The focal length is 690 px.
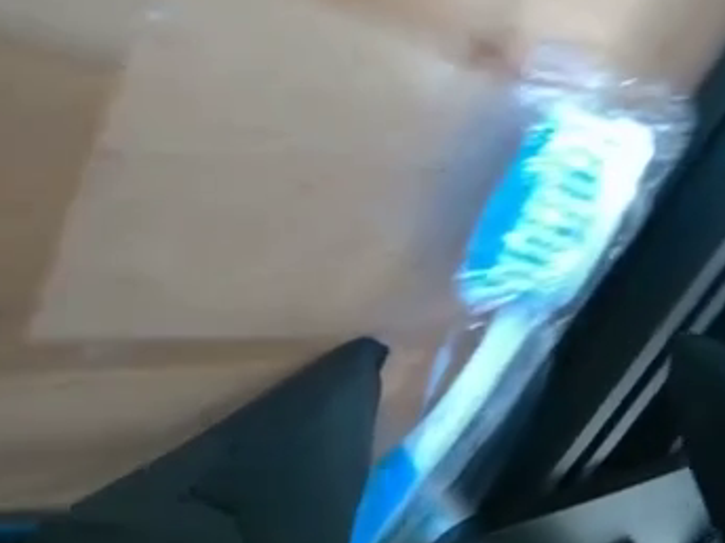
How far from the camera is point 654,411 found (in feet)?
0.471

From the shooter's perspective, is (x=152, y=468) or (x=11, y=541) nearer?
(x=11, y=541)

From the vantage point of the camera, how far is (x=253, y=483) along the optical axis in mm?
65

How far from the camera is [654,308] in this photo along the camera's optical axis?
128 mm

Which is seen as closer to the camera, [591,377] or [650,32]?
[650,32]

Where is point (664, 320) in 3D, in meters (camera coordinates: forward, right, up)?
(0.127, 0.059, -0.010)

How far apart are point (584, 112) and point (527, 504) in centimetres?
8.4

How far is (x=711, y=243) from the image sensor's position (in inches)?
4.79

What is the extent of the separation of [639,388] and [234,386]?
8.9cm

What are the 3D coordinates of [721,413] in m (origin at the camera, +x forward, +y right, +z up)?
(0.082, 0.046, -0.018)

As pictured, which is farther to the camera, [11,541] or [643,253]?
[643,253]

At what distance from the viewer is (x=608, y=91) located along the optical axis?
100 mm

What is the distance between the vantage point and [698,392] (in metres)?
0.089

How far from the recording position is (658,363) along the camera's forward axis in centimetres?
13.5

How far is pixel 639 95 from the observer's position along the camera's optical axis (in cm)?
10.4

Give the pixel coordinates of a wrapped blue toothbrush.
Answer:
(549, 224)

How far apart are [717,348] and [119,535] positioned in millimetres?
81

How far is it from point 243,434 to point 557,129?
6.2 cm
